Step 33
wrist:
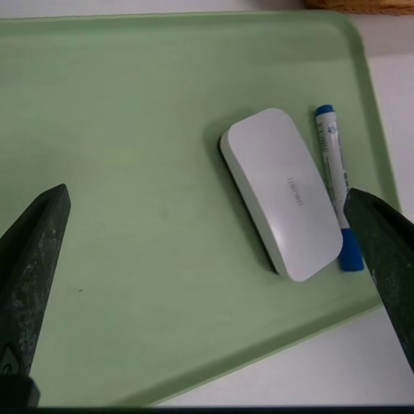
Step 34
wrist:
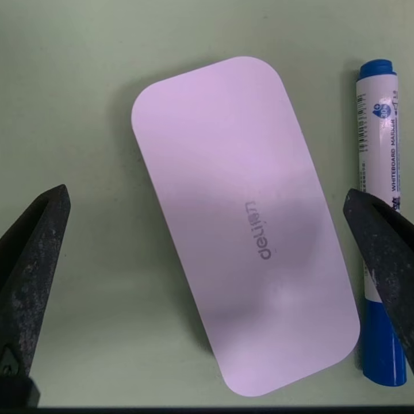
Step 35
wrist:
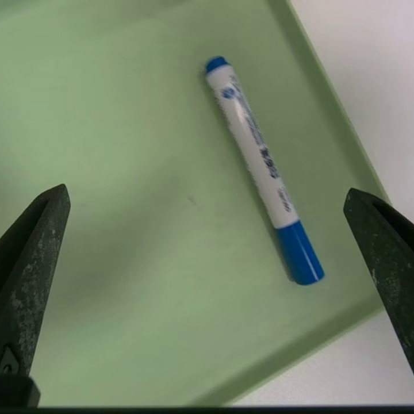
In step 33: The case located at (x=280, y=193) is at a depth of 271 millimeters.
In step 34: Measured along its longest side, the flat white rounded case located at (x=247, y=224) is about 130 millimeters.
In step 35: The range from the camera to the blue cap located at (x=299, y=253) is 219 millimeters.
